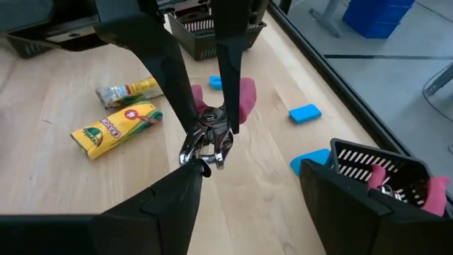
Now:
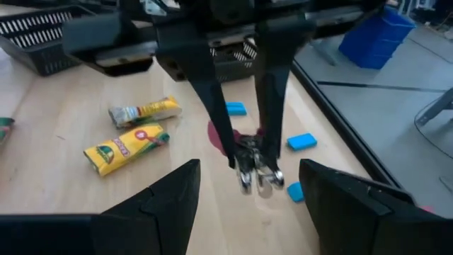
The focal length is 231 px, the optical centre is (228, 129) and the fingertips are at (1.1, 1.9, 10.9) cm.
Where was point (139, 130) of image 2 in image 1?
[129, 109]
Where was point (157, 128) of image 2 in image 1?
[149, 106]
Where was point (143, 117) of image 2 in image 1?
[133, 96]
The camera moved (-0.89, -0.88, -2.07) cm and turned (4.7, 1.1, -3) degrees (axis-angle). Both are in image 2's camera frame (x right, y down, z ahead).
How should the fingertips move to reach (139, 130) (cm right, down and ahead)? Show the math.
In image 1: (129, 109)
Lens distortion: small
Without the rotation = (129, 109) rotated by (-4.7, -1.1, 3) degrees = (125, 123)
Shift in x = 125 - 139 = -14 px
Pixels from centre = 125 - 228 = -103 px
Depth = (focal length * move right - pixels from centre * move ahead) / shift = (231 * (-0.89) - (-103) * (-2.07)) / (-14) = (-205.59 - 213.21) / (-14) = -418.8 / (-14) = 29.9 cm
Right of the camera = (x - centre x) * depth / focal length = (139 - 228) * 29.9 / 231 = -11.5 cm
Down from the camera = (y - centre y) * depth / focal length = (130 - 129) * 29.9 / 231 = 0.1 cm
Offset = (right, down, depth) - fingertips = (-11.5, 0.1, 29.9) - (1.1, 1.9, 10.9) = (-12.6, -1.8, 19.0) cm
Is that point where the fingertips would close? no
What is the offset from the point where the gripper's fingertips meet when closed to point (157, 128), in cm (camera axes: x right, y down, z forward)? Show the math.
In image 1: (149, 106)
Lens distortion: small
Without the rotation = (149, 106) rotated by (-4.7, -1.1, 3) degrees = (145, 121)
Shift in x = 145 - 157 = -12 px
Pixels from centre = 145 - 228 = -83 px
Depth = (focal length * move right - pixels from centre * move ahead) / shift = (231 * (-0.89) - (-83) * (-2.07)) / (-12) = (-205.59 - 171.81) / (-12) = -377.4 / (-12) = 31.4 cm
Right of the camera = (x - centre x) * depth / focal length = (157 - 228) * 31.4 / 231 = -9.7 cm
Down from the camera = (y - centre y) * depth / focal length = (128 - 129) * 31.4 / 231 = -0.1 cm
Offset = (right, down, depth) - fingertips = (-9.7, -0.1, 31.4) - (1.1, 1.9, 10.9) = (-10.8, -2.0, 20.5) cm
Is that point where the fingertips would close? no
